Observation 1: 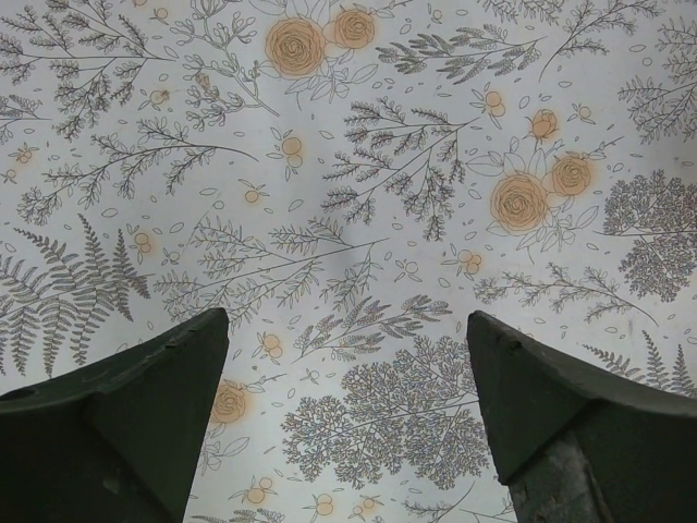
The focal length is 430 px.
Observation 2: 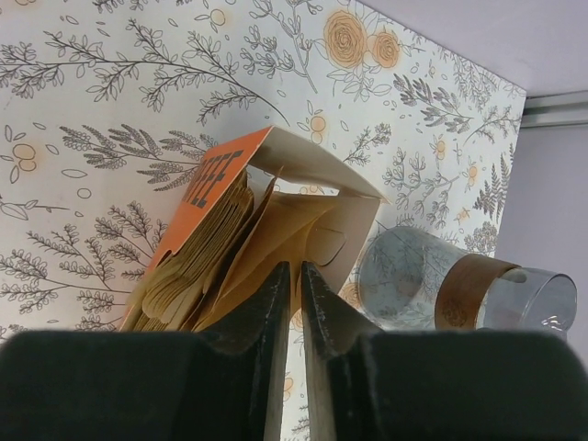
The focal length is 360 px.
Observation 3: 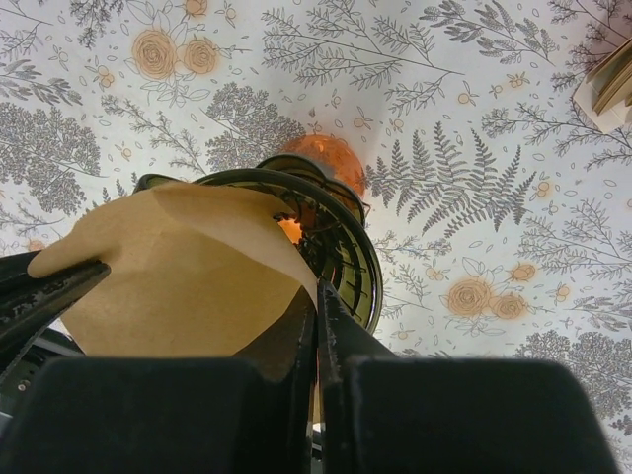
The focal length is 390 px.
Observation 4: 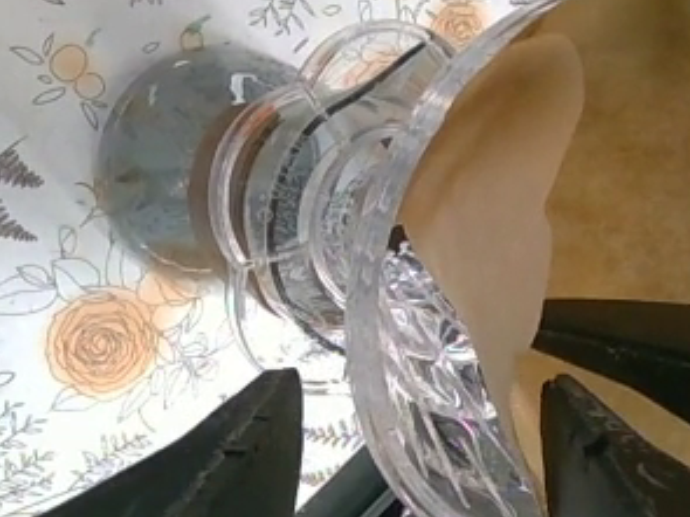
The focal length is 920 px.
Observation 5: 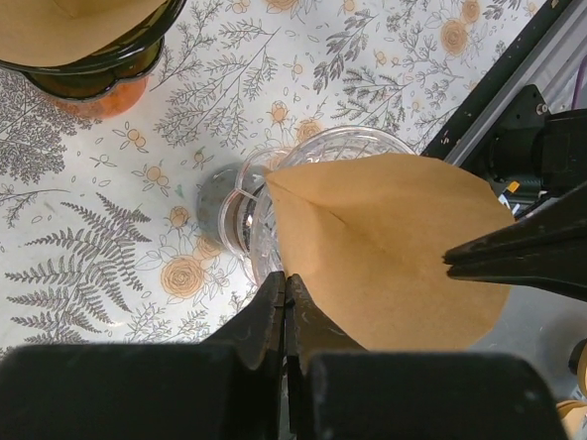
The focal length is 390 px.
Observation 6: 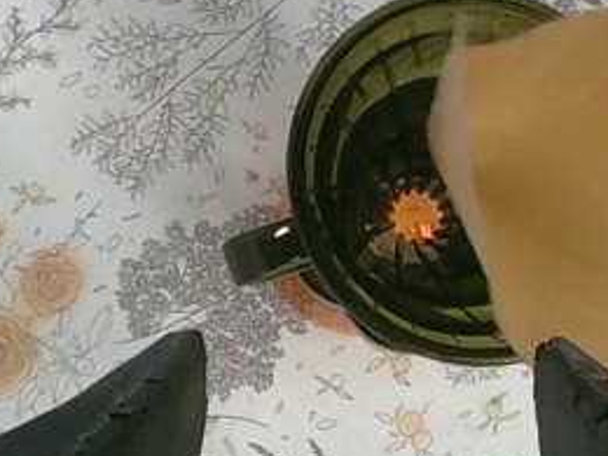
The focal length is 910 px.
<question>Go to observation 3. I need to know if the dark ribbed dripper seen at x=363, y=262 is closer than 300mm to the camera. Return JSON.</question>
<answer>{"result": true}</answer>
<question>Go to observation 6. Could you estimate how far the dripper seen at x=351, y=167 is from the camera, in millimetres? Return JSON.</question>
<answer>{"result_mm": 281}</answer>
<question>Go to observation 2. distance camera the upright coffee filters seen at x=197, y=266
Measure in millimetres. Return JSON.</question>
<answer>{"result_mm": 132}</answer>
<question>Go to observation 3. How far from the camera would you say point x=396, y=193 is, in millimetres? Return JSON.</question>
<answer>{"result_mm": 353}</answer>
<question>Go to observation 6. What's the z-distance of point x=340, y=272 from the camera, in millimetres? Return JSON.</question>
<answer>{"result_mm": 246}</answer>
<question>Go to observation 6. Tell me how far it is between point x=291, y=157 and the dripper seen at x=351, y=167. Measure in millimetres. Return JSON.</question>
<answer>{"result_mm": 42}</answer>
